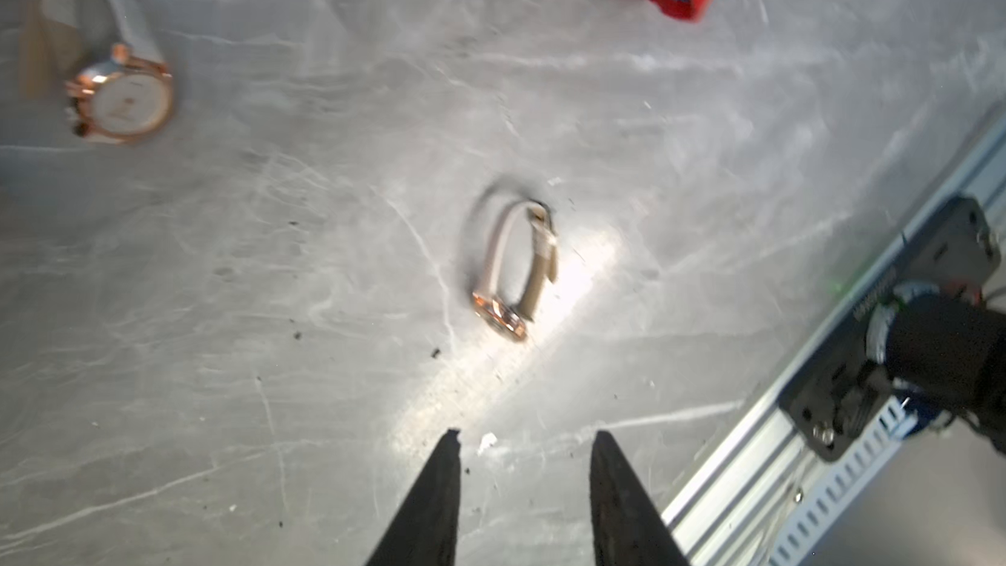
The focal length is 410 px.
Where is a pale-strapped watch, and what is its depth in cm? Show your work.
Location: (507, 317)
Edges: (498, 331), (542, 204)
Size in pixels = √((542 − 498)² + (331 − 204)²) = 134 px
Physical size ≈ 6.8 cm
Depth = focal length × physical size ÷ size in pixels = 410 × 6.8 ÷ 134 = 20.8 cm
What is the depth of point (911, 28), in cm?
26.6
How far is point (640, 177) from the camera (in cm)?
23.2
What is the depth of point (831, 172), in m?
0.266
